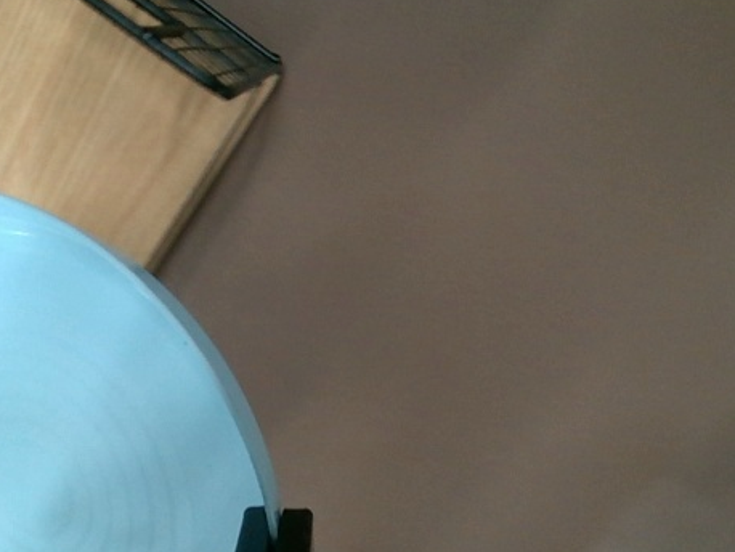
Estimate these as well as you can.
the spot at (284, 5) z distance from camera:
41.0cm
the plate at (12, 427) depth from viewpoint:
17.7cm
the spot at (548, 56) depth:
43.2cm
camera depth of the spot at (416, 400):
52.5cm
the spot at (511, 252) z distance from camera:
48.1cm
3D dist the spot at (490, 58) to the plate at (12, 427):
36.8cm
